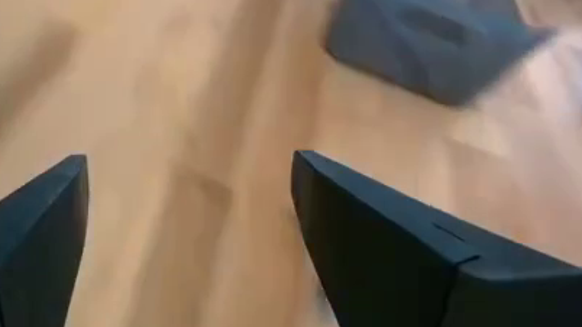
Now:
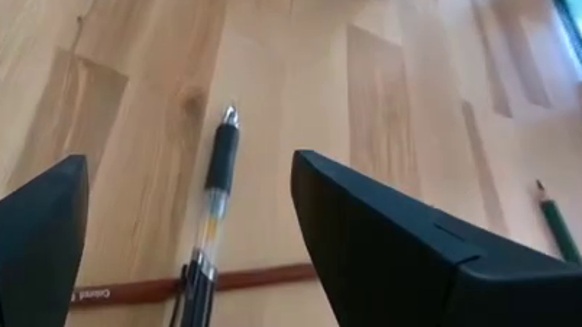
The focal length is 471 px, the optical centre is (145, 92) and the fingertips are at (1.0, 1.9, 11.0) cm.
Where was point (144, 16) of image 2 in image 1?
[245, 135]
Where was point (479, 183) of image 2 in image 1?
out of view
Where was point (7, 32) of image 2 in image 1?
[129, 154]
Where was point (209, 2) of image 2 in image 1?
[305, 120]
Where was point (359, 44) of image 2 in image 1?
[458, 156]
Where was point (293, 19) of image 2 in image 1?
[386, 134]
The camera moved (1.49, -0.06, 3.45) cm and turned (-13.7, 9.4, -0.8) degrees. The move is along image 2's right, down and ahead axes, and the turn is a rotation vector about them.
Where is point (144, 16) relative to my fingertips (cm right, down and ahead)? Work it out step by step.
In image 1: (245, 135)
Lens distortion: small
With the camera's turn undone = (245, 135) rotated by (13.7, -9.4, 0.8) degrees = (167, 23)
Disparity in x = 167 − 144 = 23 px
Pixels from centre = 167 − 145 = 22 px
Depth = (focal length × move right − pixels from centre × move ahead) ÷ disparity = (471 × 1.49 − 22 × 3.45) ÷ 23 = (701.79 − 75.9) ÷ 23 = 625.89 ÷ 23 = 27.2 cm
Right of the camera = (x − centre x) × depth ÷ focal length = (144 − 145) × 27.2 ÷ 471 = -0.1 cm
Down from the camera = (y − centre y) × depth ÷ focal length = (16 − 92) × 27.2 ÷ 471 = -4.4 cm
From the fingertips = (right, down, depth) − fingertips = (-0.1, -4.4, 27.2) − (1.0, 1.9, 11.0) = (-1.1, -6.3, 16.2) cm
Between the fingers? no
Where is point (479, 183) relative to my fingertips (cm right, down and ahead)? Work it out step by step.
In image 1: out of view, so can't triangulate
Depth by eye ≈ 28.1 cm
Right of the camera ≈ 20.2 cm
Down from the camera ≈ 5.5 cm
From the fingertips = (right, down, depth) − fingertips = (20.2, 5.5, 28.1) − (1.0, 1.9, 11.0) = (19.2, 3.6, 17.1) cm
Between the fingers? no
